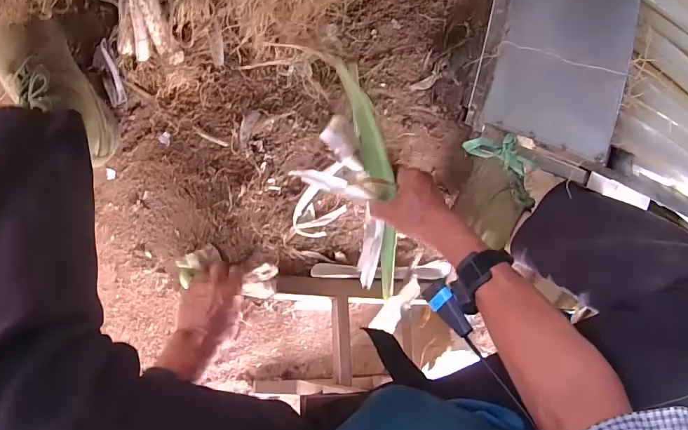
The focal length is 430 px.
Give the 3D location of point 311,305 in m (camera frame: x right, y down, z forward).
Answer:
(-0.051, 0.146, 0.683)

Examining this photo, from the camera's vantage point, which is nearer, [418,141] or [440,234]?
[440,234]

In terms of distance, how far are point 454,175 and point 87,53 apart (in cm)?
56.3

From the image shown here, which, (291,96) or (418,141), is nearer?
(291,96)

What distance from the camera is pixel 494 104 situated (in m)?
0.421

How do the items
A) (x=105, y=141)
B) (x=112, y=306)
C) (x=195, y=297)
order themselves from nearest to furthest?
(x=105, y=141) → (x=195, y=297) → (x=112, y=306)

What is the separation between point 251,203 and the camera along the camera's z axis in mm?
568

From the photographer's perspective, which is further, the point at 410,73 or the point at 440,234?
the point at 410,73

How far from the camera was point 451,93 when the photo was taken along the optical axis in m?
0.619

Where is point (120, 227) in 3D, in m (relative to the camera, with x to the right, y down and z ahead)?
(-0.302, 0.016, 0.529)

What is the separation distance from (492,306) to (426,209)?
0.135 meters

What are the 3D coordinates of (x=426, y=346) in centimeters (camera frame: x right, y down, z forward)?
(16.6, 25.7, 81.5)

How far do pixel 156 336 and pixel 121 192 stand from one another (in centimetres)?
24.1

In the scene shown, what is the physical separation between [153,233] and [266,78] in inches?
10.23

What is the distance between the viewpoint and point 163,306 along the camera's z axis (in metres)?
0.593

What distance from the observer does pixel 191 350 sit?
0.448m

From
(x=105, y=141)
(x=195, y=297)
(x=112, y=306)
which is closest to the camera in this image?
(x=105, y=141)

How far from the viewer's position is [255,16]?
401mm

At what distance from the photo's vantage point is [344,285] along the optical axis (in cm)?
66.1

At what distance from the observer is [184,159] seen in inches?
20.66

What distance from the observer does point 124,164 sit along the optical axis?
50.1 cm

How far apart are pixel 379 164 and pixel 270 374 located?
430 millimetres

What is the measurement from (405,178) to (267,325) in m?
0.335
